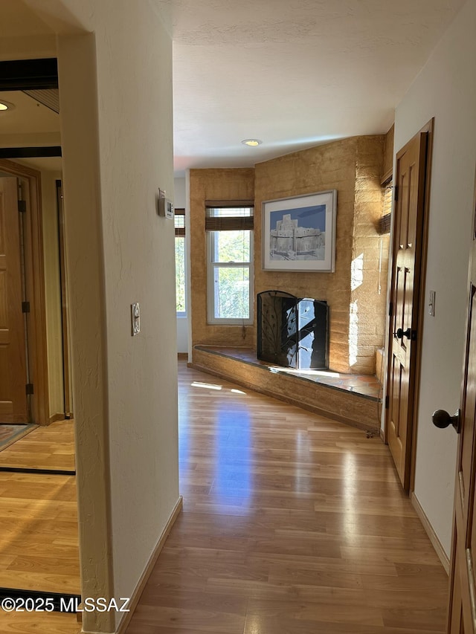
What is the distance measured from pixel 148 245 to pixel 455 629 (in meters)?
1.66

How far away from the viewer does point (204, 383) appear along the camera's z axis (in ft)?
17.6

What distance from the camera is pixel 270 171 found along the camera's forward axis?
16.9 feet

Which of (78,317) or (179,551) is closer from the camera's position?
(78,317)

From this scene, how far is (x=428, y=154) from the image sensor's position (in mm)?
2525

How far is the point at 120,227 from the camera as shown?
1.66 m

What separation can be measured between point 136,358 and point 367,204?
3101 mm

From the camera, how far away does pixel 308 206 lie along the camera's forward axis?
4.67 m

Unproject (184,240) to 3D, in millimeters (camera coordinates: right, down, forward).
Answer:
(-723, -1042, 6242)

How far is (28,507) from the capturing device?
8.61 ft

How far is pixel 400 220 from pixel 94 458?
251cm

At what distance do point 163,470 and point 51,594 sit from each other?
68 centimetres

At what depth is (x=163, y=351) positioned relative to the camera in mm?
2277

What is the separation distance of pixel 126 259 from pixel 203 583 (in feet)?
4.77

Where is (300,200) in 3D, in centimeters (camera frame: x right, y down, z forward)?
(65, -121, 477)

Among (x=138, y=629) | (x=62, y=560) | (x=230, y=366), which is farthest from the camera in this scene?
(x=230, y=366)

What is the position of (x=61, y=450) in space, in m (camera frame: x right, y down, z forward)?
(-1.28, 0.96, 3.32)

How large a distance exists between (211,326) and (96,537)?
14.4ft

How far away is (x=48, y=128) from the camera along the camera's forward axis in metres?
2.74

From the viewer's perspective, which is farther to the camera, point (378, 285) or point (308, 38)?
point (378, 285)

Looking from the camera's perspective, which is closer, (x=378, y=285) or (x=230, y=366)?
(x=378, y=285)

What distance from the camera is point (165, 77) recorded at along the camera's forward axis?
7.31ft

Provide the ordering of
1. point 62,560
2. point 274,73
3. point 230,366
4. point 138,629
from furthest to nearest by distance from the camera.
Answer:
point 230,366, point 274,73, point 62,560, point 138,629
